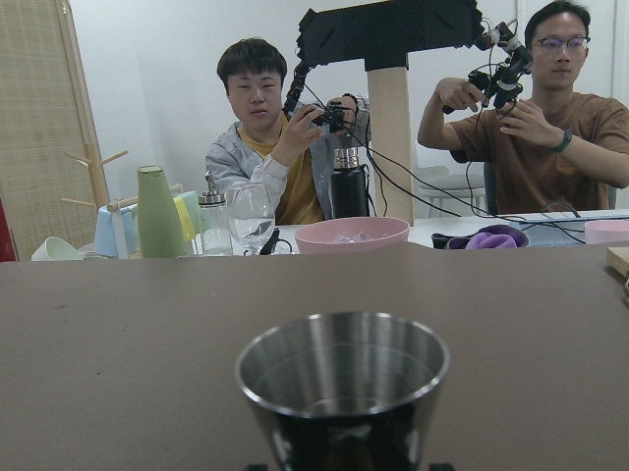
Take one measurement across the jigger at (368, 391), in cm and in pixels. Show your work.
True size ≈ 3.9 cm
Edges: (243, 391), (437, 391)
Apparent size = 437 - 243 = 194 px
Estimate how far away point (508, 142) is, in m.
1.473
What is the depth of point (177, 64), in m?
2.536
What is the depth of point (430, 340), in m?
0.109
